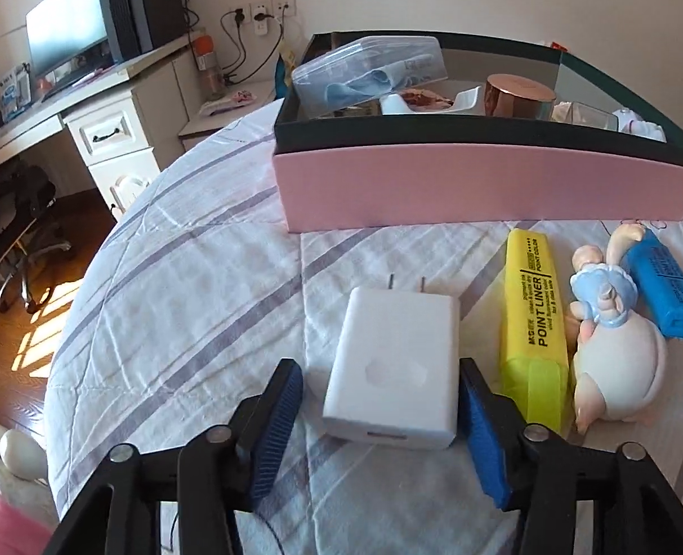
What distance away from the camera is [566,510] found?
0.045 metres

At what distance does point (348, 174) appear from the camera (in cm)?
14.9

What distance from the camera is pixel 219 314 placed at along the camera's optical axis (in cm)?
14.1

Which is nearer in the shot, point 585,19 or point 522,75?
point 522,75

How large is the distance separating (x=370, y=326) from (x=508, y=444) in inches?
2.27

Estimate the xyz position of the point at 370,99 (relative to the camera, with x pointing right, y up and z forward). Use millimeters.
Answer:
(13, 90, 159)

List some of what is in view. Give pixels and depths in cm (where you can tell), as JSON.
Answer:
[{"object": "clear plastic case", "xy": [370, 72]}, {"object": "white rectangular plug-in charger", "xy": [396, 357], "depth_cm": 10.3}, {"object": "blue highlighter pen", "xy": [666, 289], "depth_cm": 8.8}, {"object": "yellow highlighter pen", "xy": [536, 322], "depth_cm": 11.2}, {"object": "copper-coloured round tin", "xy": [519, 94], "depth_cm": 16.0}]

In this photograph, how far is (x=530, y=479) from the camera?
59 millimetres

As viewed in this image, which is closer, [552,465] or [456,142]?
[552,465]

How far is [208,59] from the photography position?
3.340 feet

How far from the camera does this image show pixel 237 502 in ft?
0.209

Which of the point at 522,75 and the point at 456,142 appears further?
the point at 522,75

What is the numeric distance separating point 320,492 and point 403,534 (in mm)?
29

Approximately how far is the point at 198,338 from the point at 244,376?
0.028 m

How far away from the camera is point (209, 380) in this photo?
0.397 feet

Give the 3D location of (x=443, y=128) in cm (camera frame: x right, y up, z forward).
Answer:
(4.2, 6.4, 13.4)

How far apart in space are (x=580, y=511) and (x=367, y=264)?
0.437 feet

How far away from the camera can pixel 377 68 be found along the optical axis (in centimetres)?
14.9
